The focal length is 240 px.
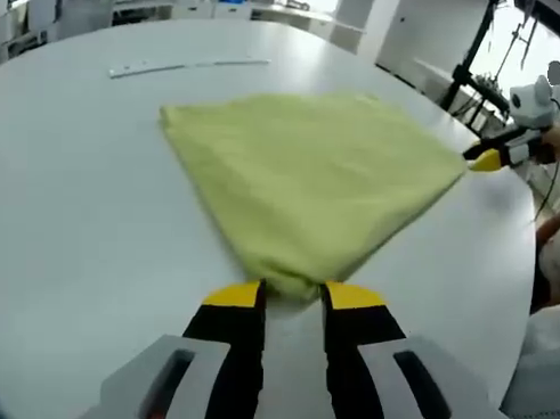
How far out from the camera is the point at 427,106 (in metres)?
0.475

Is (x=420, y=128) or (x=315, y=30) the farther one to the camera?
(x=315, y=30)

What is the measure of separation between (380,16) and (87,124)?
4.786m

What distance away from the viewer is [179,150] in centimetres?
18.5

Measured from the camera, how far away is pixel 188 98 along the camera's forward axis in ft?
0.809

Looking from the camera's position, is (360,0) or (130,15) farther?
(360,0)

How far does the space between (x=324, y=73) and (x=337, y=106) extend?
6.64 inches

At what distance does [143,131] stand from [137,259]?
0.430 feet

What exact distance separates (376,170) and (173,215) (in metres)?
0.186

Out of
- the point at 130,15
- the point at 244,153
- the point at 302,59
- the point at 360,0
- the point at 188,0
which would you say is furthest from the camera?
the point at 360,0

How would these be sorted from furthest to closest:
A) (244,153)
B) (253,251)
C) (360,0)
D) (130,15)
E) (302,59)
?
1. (360,0)
2. (130,15)
3. (302,59)
4. (244,153)
5. (253,251)

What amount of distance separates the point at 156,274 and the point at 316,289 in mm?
90

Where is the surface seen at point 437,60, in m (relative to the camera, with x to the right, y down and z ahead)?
(2.938, -2.689, 3.165)

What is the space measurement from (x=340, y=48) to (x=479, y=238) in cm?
78.6

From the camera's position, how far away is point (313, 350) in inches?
4.39

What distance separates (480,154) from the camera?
273mm

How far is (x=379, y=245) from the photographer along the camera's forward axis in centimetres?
16.6

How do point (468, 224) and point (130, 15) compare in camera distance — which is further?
point (130, 15)

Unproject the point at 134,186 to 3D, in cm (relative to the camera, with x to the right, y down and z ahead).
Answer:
(-10.6, -1.4, 15.3)

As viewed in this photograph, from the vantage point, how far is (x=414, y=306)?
0.449ft

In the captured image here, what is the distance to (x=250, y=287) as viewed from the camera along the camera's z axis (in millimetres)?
109

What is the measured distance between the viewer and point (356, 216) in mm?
171

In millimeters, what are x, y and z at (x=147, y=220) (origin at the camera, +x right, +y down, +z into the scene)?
(-85, 9, 139)
